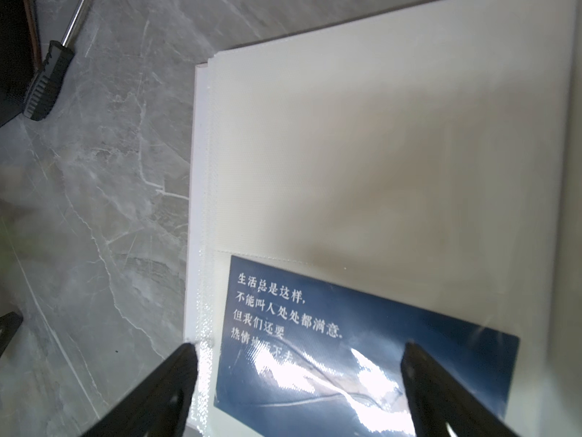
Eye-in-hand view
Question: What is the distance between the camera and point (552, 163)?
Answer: Its depth is about 93 mm.

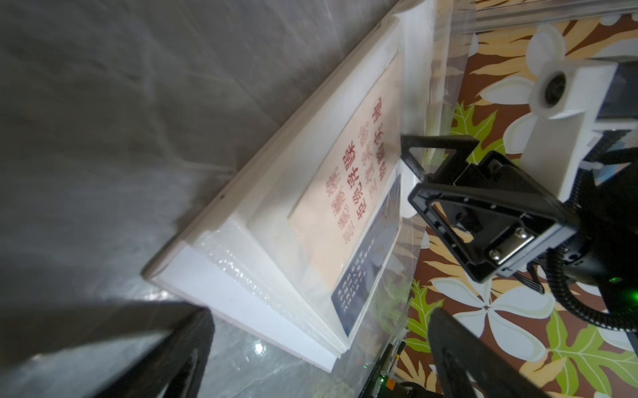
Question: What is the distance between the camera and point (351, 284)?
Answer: Its depth is about 201 mm.

